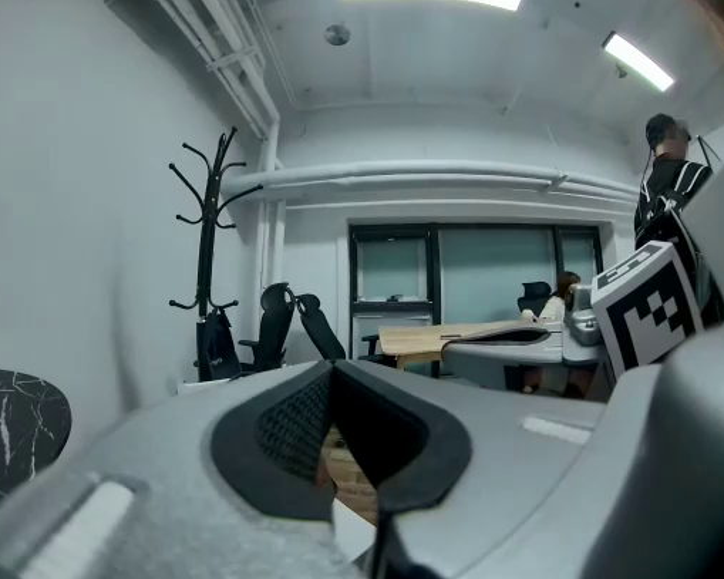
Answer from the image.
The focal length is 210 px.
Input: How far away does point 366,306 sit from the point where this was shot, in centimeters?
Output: Around 240.9cm.
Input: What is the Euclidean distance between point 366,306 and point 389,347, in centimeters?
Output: Looks like 104.2cm.
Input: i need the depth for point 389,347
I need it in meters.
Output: I'd estimate 1.391m.
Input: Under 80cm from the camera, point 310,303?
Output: no
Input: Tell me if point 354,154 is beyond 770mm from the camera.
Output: yes
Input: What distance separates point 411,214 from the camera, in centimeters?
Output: 207.6cm.
